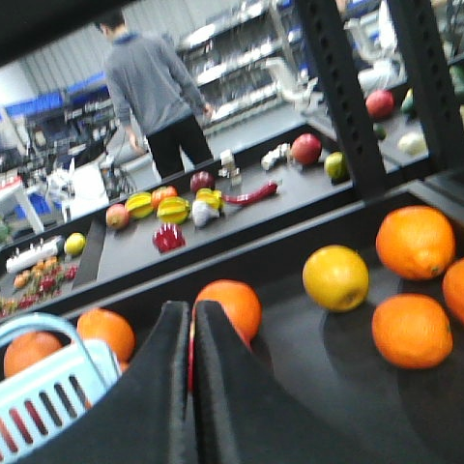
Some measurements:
Question: Does the lemon at (334, 276) surpass 15 cm in width? (yes/no)
Answer: No

Question: the depth at the lemon at (334, 276)?
Answer: 60.8 cm

